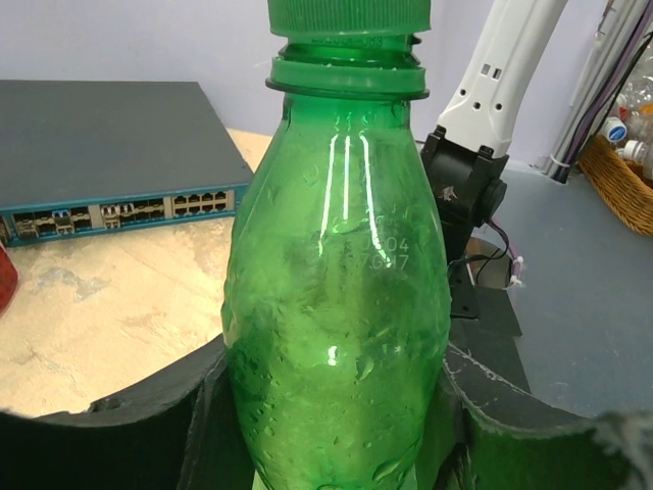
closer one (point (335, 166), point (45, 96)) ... point (335, 166)
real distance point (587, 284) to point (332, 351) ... 20.8 in
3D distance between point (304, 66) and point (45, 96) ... 24.7 in
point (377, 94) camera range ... 3.0 in
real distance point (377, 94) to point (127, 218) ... 17.3 in
